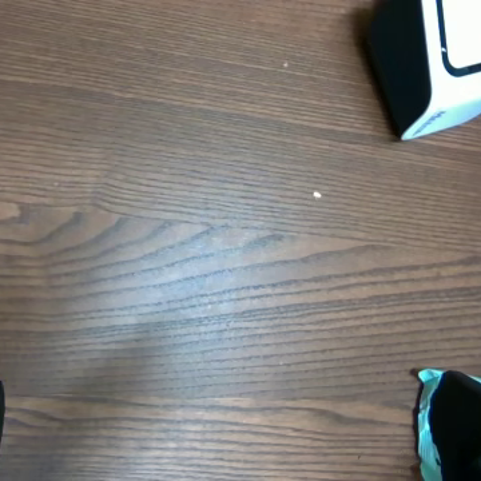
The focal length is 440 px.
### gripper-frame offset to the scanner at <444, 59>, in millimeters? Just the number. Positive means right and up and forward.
(172, 55, 261)

